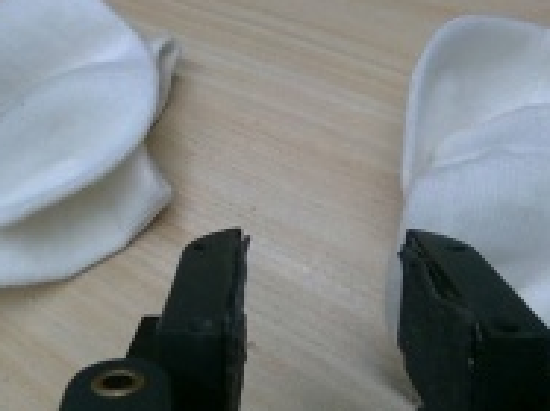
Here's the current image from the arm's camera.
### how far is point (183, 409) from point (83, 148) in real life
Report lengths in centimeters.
Approximately 10.3 centimeters.

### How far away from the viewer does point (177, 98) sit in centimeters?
Approximately 19.1 centimeters.

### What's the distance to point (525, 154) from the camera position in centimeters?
Approximately 13.4 centimeters.

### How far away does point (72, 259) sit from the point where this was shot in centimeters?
Approximately 15.9 centimeters.

